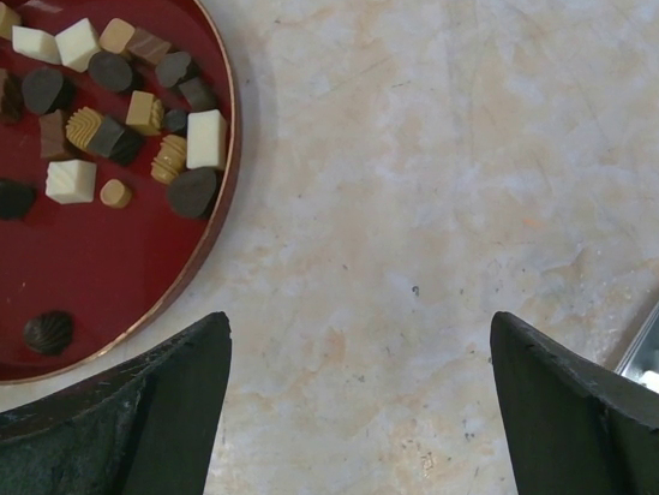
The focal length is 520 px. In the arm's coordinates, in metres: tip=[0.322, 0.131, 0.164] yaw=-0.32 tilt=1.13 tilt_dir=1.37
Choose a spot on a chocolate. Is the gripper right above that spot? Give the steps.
Chocolate: pixel (47, 87)
Spot straight below the gripper: (429, 353)
Offset right in the picture ≈ -0.253 m
Offset up in the picture ≈ 0.179 m
Picture right, in the arm's axes = (cos(yaw), sin(yaw)) = (cos(-0.32), sin(-0.32)) = (0.949, -0.315)
Picture up, in the arm's axes = (-sin(yaw), cos(yaw)) = (0.315, 0.949)
Move = offset right × picture right + offset up × picture up = -0.253 × (0.949, -0.315) + 0.179 × (0.315, 0.949) = (-0.184, 0.250) m
Goal = tip + move = (0.322, 0.131) + (-0.184, 0.250) = (0.138, 0.381) m
Distance to move = √((-0.184)² + 0.250²) = 0.310 m
Lined up (within 0.02 m)? 0.310 ≥ 0.02, so no
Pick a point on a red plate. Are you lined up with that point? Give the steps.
Red plate: pixel (96, 261)
Spot straight below the gripper: (429, 353)
Offset right in the picture ≈ -0.217 m
Offset up in the picture ≈ 0.062 m
Picture right, in the arm's axes = (cos(yaw), sin(yaw)) = (cos(-0.32), sin(-0.32)) = (0.949, -0.315)
Picture up, in the arm's axes = (-sin(yaw), cos(yaw)) = (0.315, 0.949)
Move = offset right × picture right + offset up × picture up = -0.217 × (0.949, -0.315) + 0.062 × (0.315, 0.949) = (-0.186, 0.127) m
Goal = tip + move = (0.322, 0.131) + (-0.186, 0.127) = (0.136, 0.258) m
Distance to move = √((-0.186)² + 0.127²) = 0.225 m
Lined up (within 0.02 m)? 0.225 ≥ 0.02, so no
